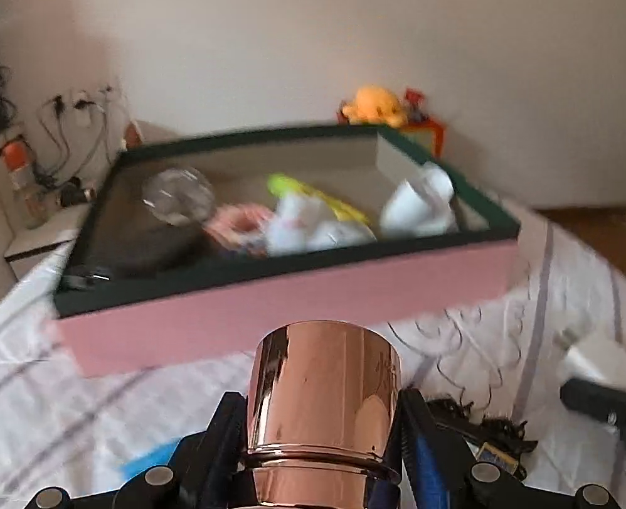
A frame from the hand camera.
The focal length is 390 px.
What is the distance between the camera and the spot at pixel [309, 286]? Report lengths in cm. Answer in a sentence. From the viewpoint of this photo, the spot at pixel [309, 286] is 19.7 cm away.
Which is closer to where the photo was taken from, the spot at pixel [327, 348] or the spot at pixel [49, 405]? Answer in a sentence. Of the spot at pixel [327, 348] and the spot at pixel [49, 405], the lower depth value goes to the spot at pixel [327, 348].
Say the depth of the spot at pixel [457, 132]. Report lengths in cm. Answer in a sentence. The distance between the lens and the spot at pixel [457, 132] is 146.3 cm.
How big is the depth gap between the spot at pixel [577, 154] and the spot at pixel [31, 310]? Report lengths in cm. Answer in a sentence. Behind the spot at pixel [31, 310], at a greater camera distance, sits the spot at pixel [577, 154], by 146.5 cm.
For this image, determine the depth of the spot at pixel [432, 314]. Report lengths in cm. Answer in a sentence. The depth of the spot at pixel [432, 314] is 23.1 cm.
